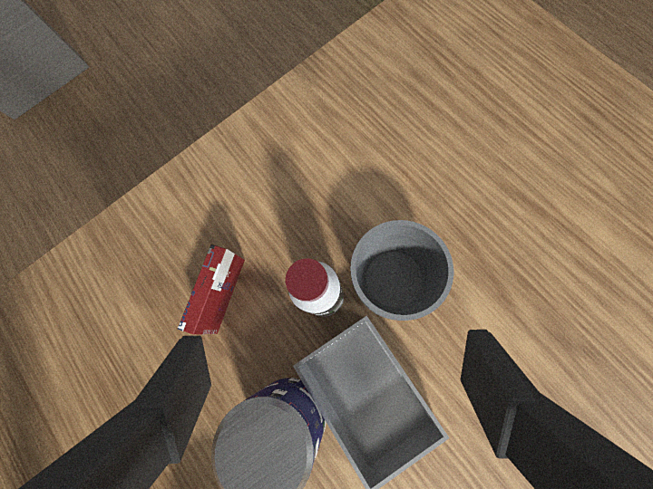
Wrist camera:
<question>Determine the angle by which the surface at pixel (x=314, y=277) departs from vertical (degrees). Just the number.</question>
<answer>90</answer>
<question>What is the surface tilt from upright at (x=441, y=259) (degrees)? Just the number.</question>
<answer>3</answer>
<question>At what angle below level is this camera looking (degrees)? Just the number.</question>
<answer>75</answer>
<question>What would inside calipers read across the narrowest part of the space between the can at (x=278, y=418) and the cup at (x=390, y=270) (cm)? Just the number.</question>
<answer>9.3</answer>
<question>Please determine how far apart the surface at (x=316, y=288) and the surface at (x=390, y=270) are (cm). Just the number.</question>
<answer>14.6</answer>
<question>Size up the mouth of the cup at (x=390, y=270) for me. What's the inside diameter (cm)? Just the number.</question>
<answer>7.9</answer>
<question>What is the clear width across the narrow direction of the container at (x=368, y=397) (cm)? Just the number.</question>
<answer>7.4</answer>
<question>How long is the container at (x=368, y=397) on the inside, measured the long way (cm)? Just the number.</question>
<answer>11.3</answer>
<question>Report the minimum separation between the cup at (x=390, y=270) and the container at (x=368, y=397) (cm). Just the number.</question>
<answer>0.6</answer>
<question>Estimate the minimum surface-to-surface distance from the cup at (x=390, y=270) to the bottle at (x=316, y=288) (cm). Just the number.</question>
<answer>1.1</answer>
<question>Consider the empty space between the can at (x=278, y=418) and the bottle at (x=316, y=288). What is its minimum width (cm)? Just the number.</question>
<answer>6.6</answer>
